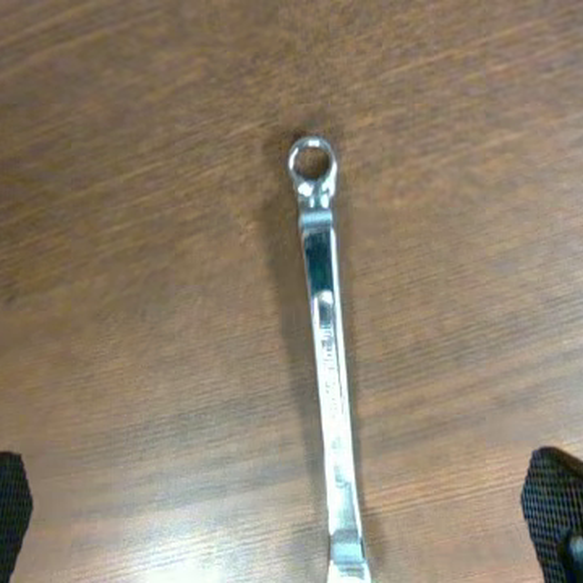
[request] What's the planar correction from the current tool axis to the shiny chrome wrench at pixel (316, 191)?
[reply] 0.013 m right, 0.027 m up.
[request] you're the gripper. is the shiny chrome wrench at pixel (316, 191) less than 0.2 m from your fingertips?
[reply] Yep.
